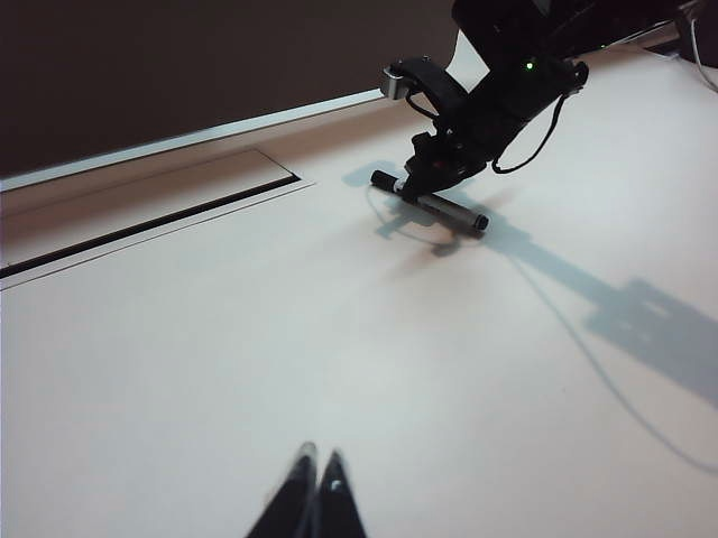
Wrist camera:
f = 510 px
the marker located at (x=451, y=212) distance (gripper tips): 44.5 centimetres
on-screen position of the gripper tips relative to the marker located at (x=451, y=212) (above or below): below
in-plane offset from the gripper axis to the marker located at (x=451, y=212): 9.0 centimetres right, 12.0 centimetres down
